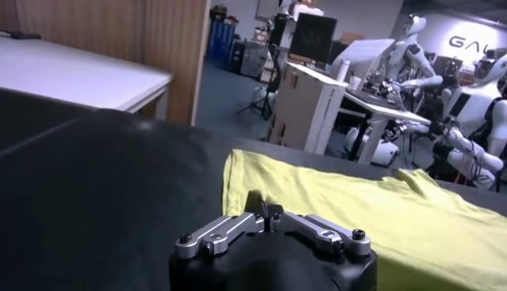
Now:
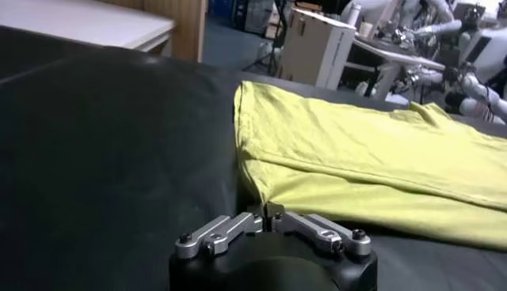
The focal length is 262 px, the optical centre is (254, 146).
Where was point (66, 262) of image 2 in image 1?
out of view
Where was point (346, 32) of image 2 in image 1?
[336, 89]
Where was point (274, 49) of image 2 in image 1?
[268, 93]
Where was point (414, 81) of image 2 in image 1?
[403, 130]
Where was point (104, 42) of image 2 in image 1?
[99, 104]
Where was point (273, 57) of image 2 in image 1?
[267, 101]
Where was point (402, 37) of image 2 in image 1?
[389, 88]
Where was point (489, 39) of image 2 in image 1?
[469, 96]
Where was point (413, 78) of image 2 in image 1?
[401, 128]
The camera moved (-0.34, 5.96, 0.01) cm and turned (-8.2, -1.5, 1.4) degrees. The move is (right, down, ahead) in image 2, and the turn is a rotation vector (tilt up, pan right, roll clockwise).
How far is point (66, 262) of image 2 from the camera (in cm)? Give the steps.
In image 1: out of view, so can't triangulate
Depth by eye ≈ 16.5 cm
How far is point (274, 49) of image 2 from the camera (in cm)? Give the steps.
In image 1: (268, 93)
Lens distortion: small
Corrected for the turn = (268, 93) rotated by (8.2, 1.5, -1.4) degrees = (274, 52)
Parallax in y = 52 − 49 = 3 px, too small to triangulate
Depth by eye ≈ 362.2 cm
